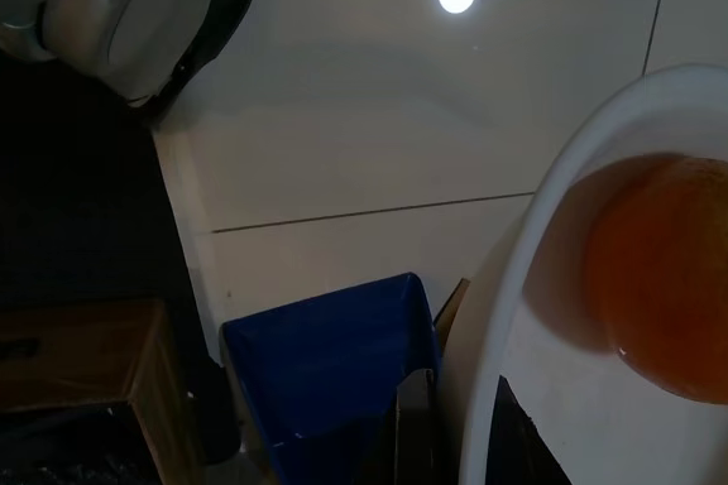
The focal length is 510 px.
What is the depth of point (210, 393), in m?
0.791
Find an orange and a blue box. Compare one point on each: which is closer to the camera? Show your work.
Orange: at (698, 298), depth ~ 10.8 cm
Blue box: at (324, 371), depth ~ 82.2 cm
Depths: 10.8 < 82.2
Closer to the camera: orange
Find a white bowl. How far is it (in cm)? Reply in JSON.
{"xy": [535, 240], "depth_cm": 7.3}
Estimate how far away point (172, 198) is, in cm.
60.2
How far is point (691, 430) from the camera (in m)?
0.155
